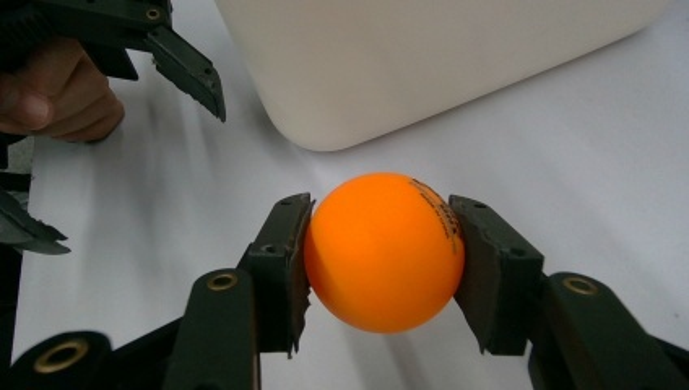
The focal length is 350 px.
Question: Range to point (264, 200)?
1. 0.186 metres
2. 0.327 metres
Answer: 1

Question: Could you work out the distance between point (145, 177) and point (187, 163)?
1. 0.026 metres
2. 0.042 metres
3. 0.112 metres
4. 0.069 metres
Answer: 1

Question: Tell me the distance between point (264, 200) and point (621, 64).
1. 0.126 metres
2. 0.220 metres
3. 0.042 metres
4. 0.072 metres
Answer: 2

